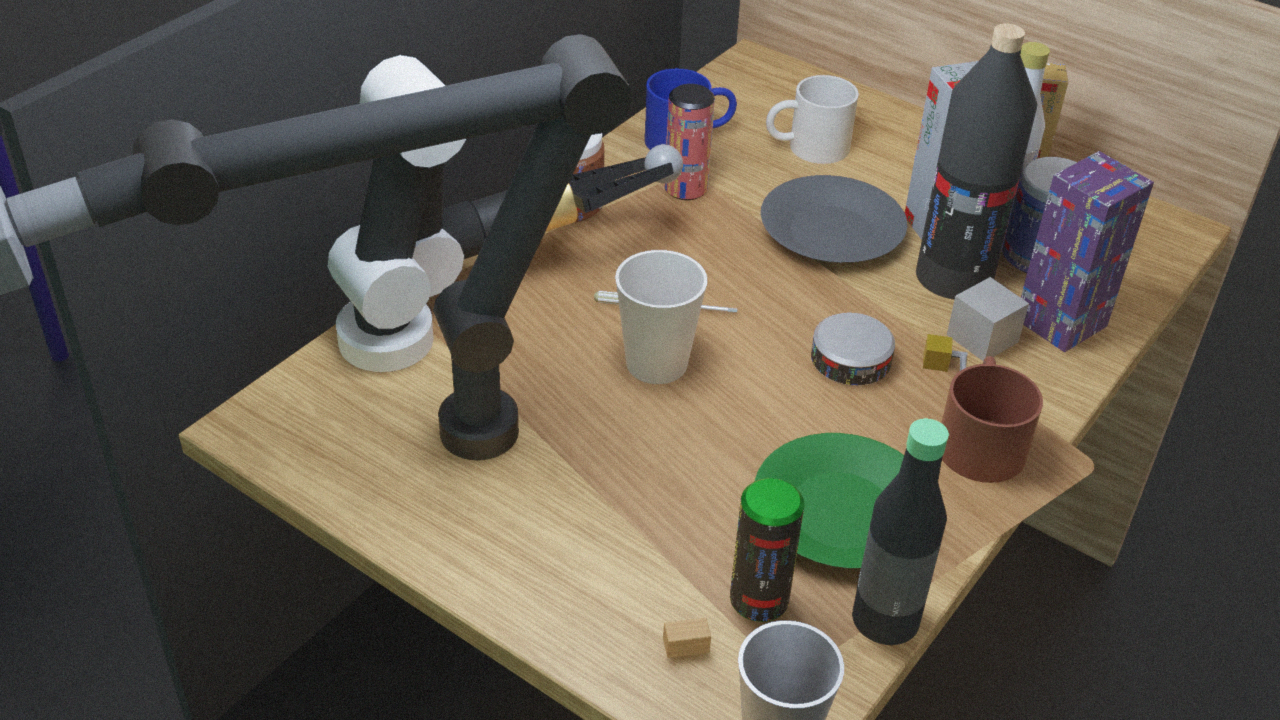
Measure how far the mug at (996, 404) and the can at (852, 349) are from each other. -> 15 cm.
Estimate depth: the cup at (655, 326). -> 144 cm.
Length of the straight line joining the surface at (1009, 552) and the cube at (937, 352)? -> 75 cm.
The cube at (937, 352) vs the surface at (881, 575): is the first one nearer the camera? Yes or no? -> No.
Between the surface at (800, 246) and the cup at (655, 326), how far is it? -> 31 cm.
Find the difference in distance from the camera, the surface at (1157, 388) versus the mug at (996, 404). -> 47 cm.
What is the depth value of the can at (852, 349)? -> 150 cm.
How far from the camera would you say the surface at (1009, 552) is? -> 216 cm.
